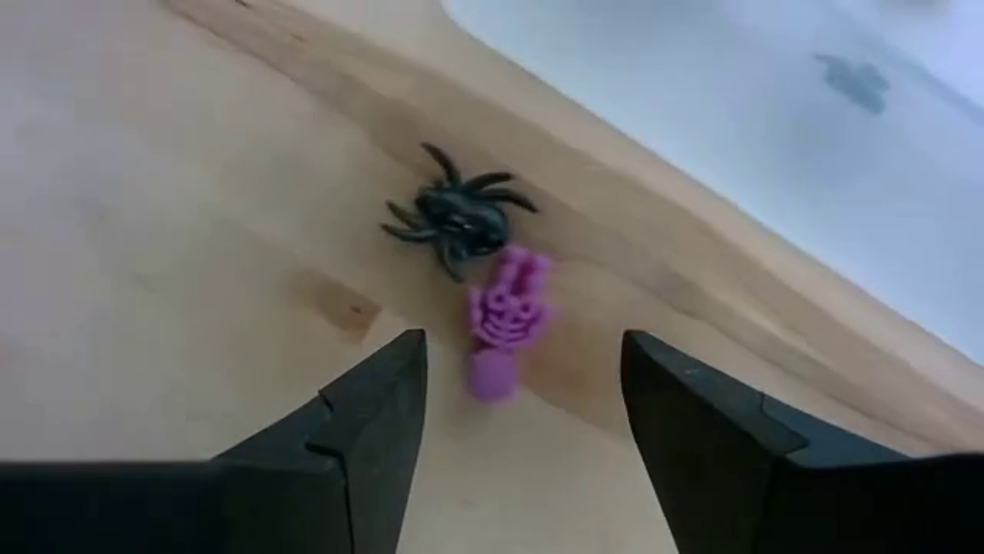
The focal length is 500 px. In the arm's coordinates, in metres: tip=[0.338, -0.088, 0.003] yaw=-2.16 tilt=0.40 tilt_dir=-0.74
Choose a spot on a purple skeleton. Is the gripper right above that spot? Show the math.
Purple skeleton: at (503, 316)
Where the gripper would land: (531, 356)
Offset right in the image ≈ -0.006 m
Offset up in the image ≈ 0.009 m
Image right, in the arm's axes = (cos(yaw), sin(yaw)) = (cos(-2.16), sin(-2.16)) = (-0.556, -0.831)
Image up, in the arm's axes = (-sin(yaw), cos(yaw)) = (0.831, -0.556)
Move = offset right × image right + offset up × image up = -0.006 × (-0.556, -0.831) + 0.009 × (0.831, -0.556) = (0.011, 0.000) m
New position = tip + move = (0.338, -0.088) + (0.011, 0.000) = (0.349, -0.088) m
Length of the move = √(0.011² + 0.000²) = 0.011 m
Lined up (within 0.02 m)? 0.011 < 0.02, so yes
